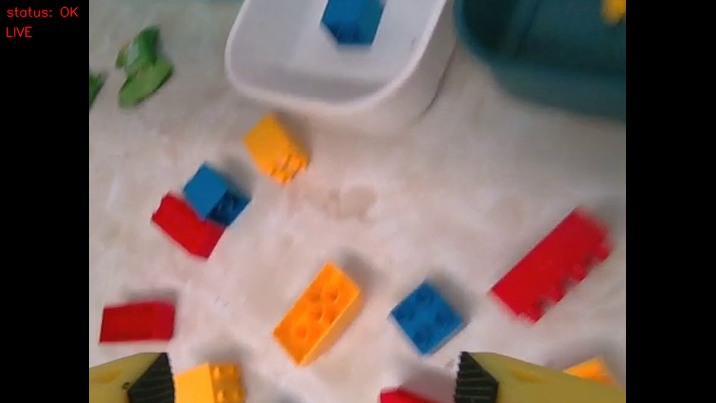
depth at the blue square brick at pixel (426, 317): 27.3 centimeters
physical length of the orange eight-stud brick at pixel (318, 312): 6.6 centimeters
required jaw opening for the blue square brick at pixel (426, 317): 3.4 centimeters
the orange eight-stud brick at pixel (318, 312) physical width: 3.6 centimeters
